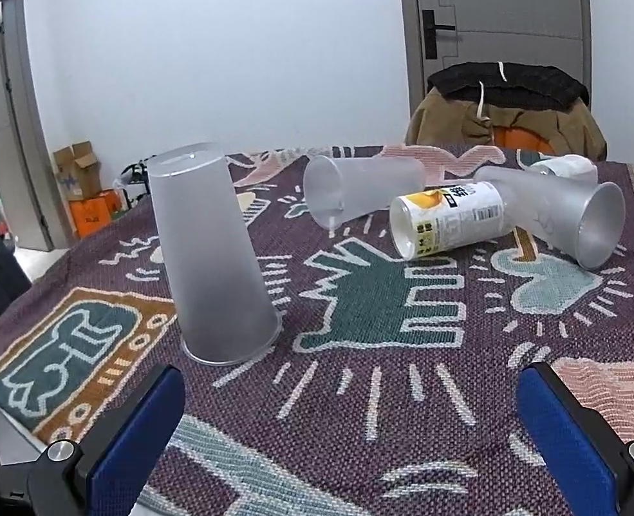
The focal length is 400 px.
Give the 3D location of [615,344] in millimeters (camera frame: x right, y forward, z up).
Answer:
(217, 225, -65)

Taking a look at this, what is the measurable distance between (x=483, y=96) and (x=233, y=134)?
140.1 centimetres

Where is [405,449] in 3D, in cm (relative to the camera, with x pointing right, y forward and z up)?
(4.9, 20.2, -10.9)

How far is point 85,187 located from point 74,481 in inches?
112.56

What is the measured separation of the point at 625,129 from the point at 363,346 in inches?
59.71

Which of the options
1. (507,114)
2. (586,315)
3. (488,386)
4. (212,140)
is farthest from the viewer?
(212,140)

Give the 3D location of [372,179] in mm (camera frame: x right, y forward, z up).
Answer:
(64, 456, 92)

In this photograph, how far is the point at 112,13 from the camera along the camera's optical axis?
72.07 inches

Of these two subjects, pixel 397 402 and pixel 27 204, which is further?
pixel 27 204

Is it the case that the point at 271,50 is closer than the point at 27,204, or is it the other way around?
the point at 271,50

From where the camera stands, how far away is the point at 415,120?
1.136 m

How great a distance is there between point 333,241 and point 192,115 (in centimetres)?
192.8

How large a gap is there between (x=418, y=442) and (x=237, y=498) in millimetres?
107

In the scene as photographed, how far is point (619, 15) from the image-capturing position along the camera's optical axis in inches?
38.09

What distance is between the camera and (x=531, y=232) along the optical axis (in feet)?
1.242

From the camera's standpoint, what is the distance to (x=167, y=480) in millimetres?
198

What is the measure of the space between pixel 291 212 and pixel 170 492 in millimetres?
400

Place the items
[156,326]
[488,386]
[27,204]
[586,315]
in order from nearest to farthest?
[488,386] → [586,315] → [156,326] → [27,204]

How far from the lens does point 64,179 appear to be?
239.4cm

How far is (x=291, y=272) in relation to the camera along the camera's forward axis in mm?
394

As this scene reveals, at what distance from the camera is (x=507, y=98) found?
1010 mm

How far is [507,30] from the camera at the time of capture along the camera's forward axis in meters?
1.421
